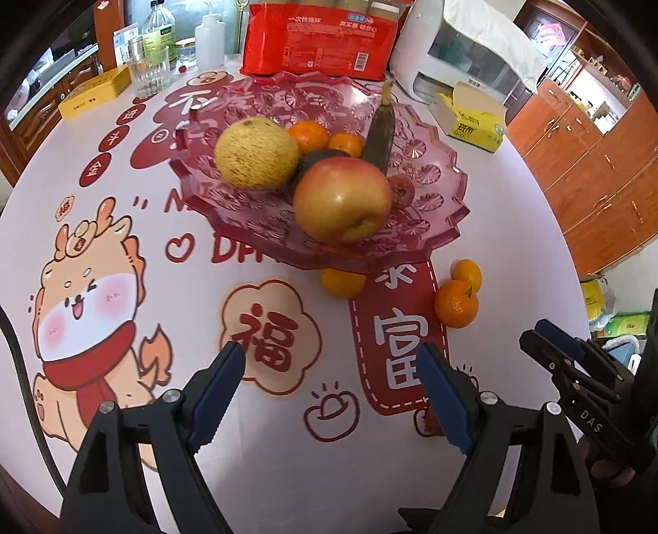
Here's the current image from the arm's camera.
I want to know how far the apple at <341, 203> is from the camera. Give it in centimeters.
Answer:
14.2 cm
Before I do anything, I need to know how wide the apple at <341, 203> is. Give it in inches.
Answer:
2.5 in
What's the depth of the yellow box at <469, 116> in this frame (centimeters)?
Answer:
33.7 cm
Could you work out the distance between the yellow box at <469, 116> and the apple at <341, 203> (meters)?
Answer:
0.407 m
